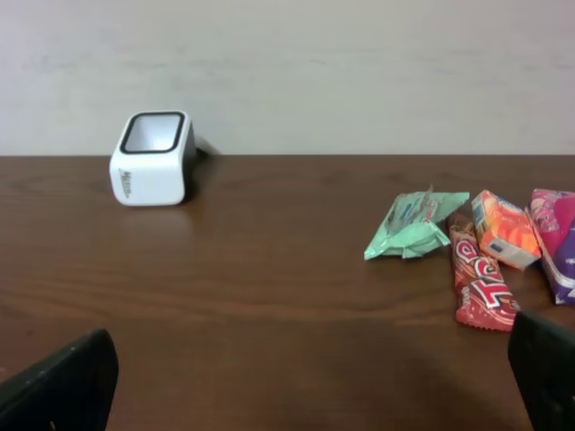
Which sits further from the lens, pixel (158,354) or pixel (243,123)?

pixel (243,123)

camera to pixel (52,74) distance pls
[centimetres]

58 centimeters

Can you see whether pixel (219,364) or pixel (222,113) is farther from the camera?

pixel (222,113)

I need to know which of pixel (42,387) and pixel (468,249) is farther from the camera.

pixel (468,249)

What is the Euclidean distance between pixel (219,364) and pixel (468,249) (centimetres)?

25 centimeters

